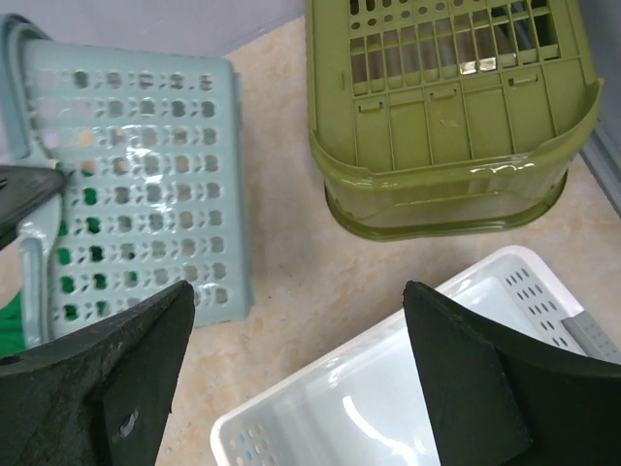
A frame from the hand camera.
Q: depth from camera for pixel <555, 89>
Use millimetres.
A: 308 millimetres.
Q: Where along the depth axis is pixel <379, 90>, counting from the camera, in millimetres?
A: 351 millimetres.
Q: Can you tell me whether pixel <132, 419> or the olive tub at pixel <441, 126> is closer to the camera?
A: Pixel <132, 419>.
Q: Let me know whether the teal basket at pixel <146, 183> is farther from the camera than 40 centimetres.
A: Nope.
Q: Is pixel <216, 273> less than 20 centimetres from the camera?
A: Nope.
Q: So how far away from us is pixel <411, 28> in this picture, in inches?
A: 14.0 inches.
